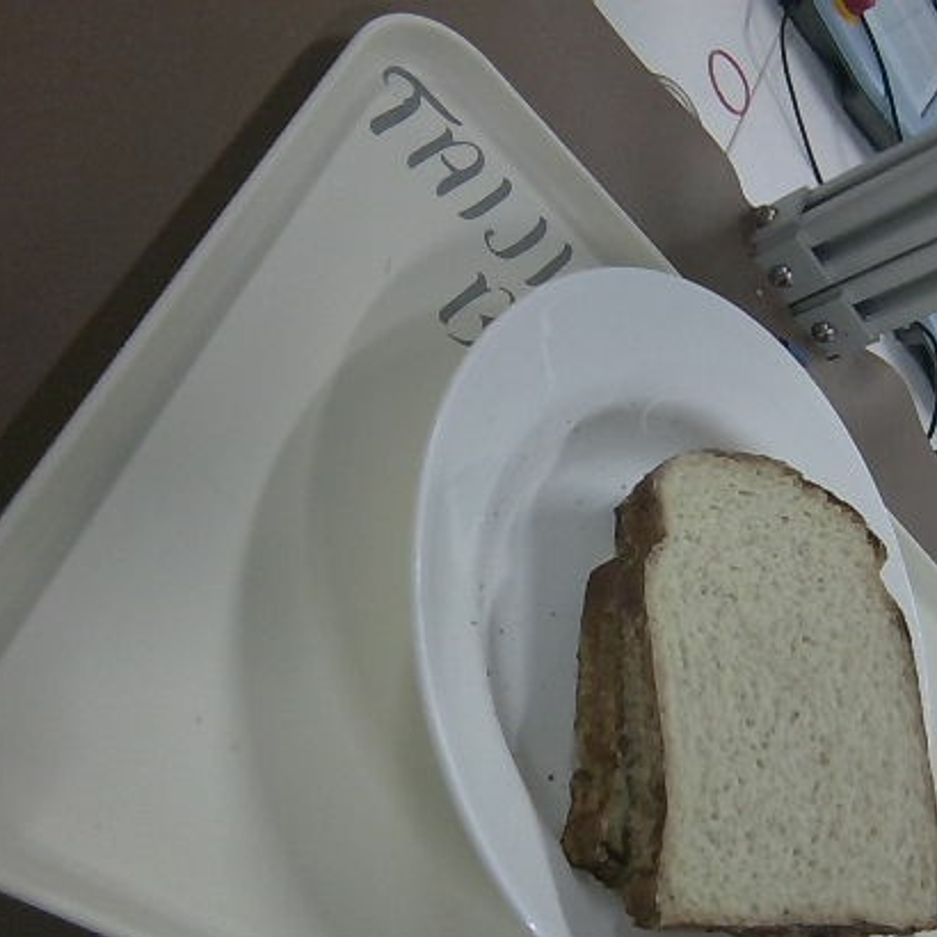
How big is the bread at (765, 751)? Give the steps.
Actual size ≈ 13.9 cm
Endpoints: (749, 936), (791, 470)
Size in pixels = √((791 - 749)² + (936 - 470)²) = 468 px
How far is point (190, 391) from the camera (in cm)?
24.3
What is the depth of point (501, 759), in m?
0.272
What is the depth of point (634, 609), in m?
0.287
